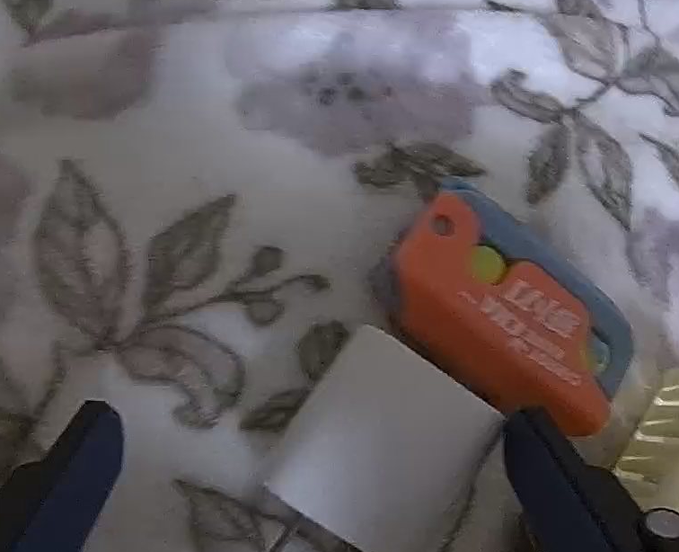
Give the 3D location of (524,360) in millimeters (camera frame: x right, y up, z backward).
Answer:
(44, -20, -124)

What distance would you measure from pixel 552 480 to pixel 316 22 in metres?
0.131

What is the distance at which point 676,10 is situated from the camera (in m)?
0.192

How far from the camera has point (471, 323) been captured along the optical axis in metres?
0.125

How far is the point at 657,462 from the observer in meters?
0.124

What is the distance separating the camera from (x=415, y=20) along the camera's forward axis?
0.498 ft

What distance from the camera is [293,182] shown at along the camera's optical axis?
0.148 metres

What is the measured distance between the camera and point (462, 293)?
0.126 metres

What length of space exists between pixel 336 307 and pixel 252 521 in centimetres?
5.9

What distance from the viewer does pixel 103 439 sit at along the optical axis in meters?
0.099

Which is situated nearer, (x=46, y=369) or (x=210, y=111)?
(x=46, y=369)

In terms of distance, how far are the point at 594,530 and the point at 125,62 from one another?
15.7 centimetres

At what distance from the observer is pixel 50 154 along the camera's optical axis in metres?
0.138

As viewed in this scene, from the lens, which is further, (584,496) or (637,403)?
(637,403)

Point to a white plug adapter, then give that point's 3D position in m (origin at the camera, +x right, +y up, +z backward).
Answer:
[390,458], at (0.011, -0.038, -0.111)

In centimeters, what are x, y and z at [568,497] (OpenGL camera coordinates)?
(4.0, -3.8, -8.5)

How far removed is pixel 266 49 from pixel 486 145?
7.1cm

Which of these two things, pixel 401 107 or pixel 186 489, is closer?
pixel 186 489
